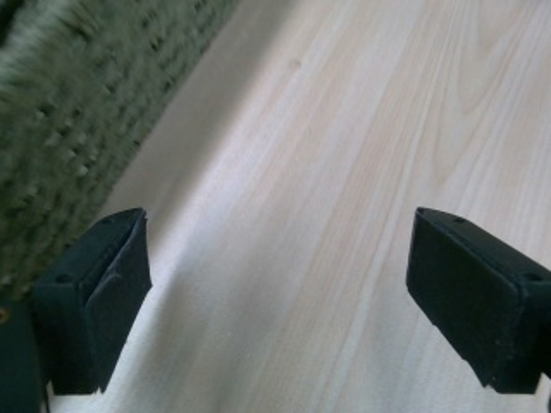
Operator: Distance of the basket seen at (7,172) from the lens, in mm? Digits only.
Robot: 81
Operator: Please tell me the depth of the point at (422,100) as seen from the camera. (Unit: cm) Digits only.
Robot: 17.9
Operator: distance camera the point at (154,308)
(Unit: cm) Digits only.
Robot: 12.9
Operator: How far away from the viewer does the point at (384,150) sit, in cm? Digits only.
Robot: 16.7
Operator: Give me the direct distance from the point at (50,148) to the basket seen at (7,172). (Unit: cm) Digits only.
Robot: 1.4
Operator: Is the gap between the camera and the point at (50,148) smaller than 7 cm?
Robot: no
